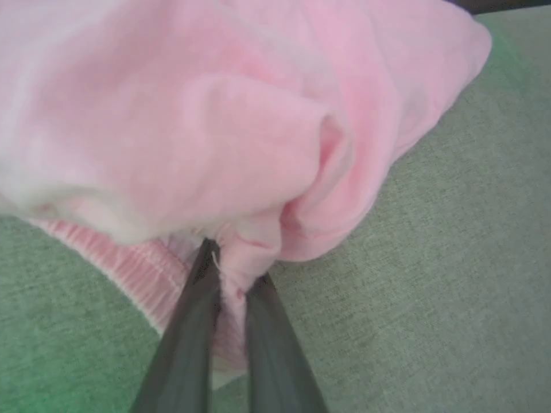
Along the viewing direction, how far away is point (238, 295) in mm?
75
Along the viewing direction, how far away is the ribbed hem @ (125, 272) in mm?
77
Along the viewing direction, how far away is point (445, 348) in mm?
124
Along the viewing direction, how far away is point (365, 389) in mm?
105
Along the viewing direction, how far away is point (98, 312) in mm?
75
